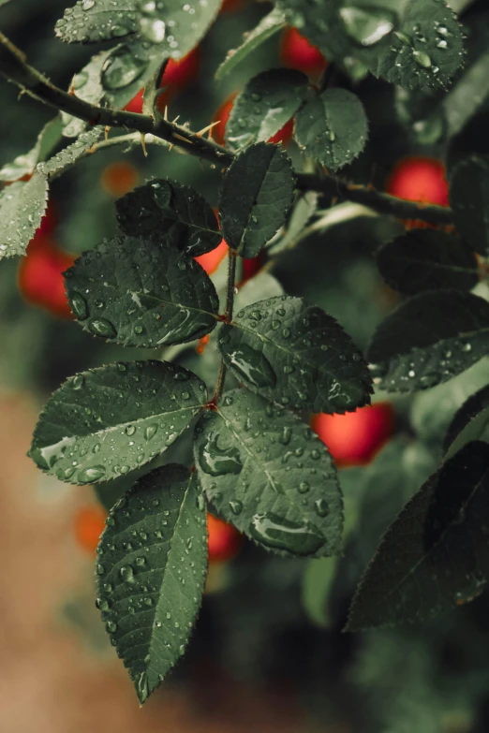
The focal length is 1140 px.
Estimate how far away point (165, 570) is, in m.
0.20
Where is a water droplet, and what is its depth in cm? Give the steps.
Position in the image: (286, 535)
Edges: (251, 523), (323, 544)
Size in the image = sqrt((323 - 251)^2 + (544 - 523)^2) = 75 px
Real size ≈ 1.2 cm
Depth = focal length * real size / size in the image = 1140 * 1.2 / 75 = 18.2 cm
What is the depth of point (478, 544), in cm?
21.3
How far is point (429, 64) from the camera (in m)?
0.20
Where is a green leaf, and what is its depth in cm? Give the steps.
Position in the image: (154, 572)
Edges: (140, 703), (165, 467)
Size in the image = sqrt((165 - 140)^2 + (703 - 467)^2) = 237 px
Real size ≈ 4.1 cm
Depth = focal length * real size / size in the image = 1140 * 4.1 / 237 = 19.7 cm
